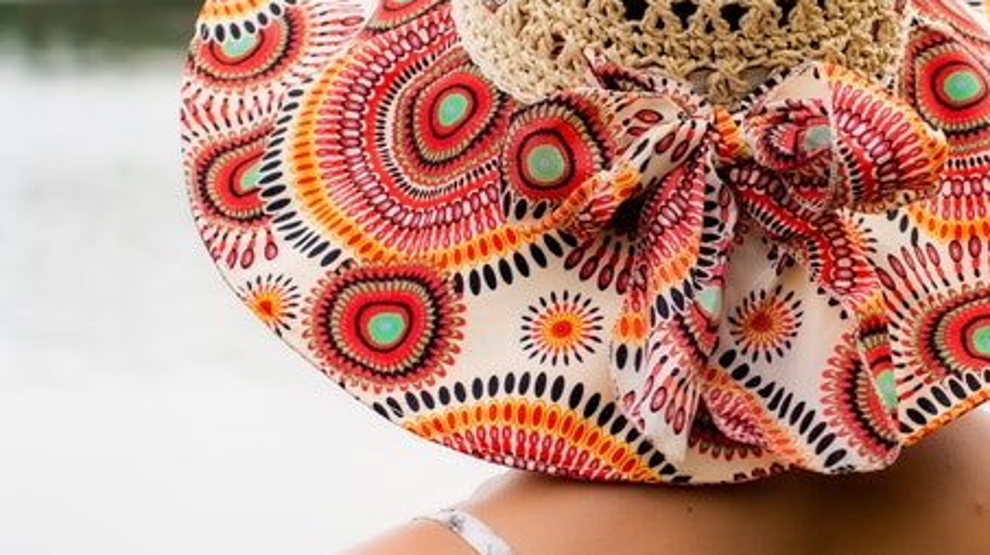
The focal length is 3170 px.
What's the actual width across the bow knot?
(A) 0.2 metres (B) 0.3 metres
A
